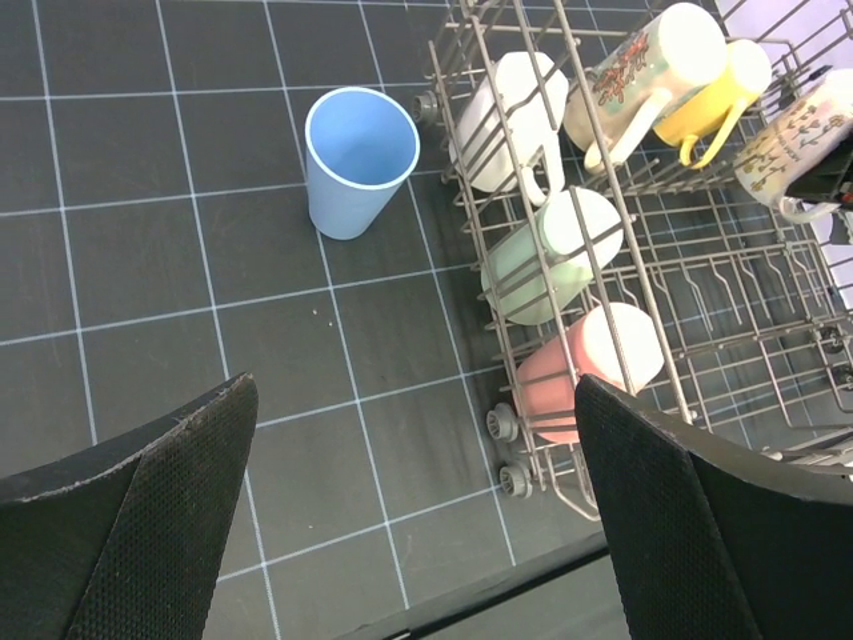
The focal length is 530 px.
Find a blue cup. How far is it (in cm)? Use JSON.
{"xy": [363, 140], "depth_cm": 45.0}
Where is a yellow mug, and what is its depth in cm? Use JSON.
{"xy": [715, 110], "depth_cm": 54.1}
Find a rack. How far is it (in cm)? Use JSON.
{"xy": [733, 286], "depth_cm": 63.9}
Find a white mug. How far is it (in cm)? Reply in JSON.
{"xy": [531, 134], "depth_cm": 42.0}
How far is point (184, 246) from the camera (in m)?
0.459
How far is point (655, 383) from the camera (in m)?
0.564
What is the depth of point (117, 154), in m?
0.462
